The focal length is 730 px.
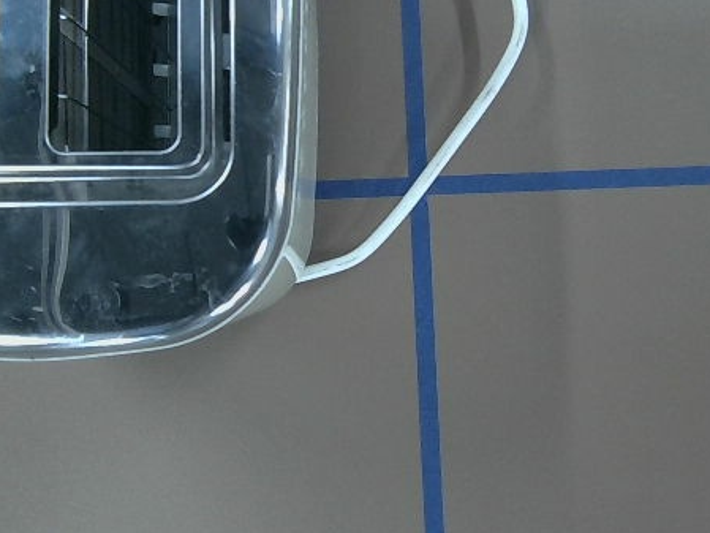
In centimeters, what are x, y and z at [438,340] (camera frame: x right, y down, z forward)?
(4.5, 3.9, 39.4)

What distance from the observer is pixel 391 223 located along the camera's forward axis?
1.274 ft

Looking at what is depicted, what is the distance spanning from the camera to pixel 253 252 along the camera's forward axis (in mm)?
211

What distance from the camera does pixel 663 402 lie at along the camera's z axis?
39.3 centimetres

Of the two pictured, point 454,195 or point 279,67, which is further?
point 454,195

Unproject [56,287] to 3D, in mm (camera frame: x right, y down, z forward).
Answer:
(-85, 6, 209)

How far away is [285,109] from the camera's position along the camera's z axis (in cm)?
21.3

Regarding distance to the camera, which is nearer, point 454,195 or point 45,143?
point 45,143

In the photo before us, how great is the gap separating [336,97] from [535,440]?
212 mm

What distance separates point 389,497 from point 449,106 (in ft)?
0.69

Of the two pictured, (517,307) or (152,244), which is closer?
(152,244)

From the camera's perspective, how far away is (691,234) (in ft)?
1.29

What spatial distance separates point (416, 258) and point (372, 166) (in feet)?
0.18

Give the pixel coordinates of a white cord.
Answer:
(478, 113)

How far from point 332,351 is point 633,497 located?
0.17 m

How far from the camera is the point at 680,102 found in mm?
395

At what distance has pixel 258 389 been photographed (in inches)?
15.49

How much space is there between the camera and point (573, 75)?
1.297ft
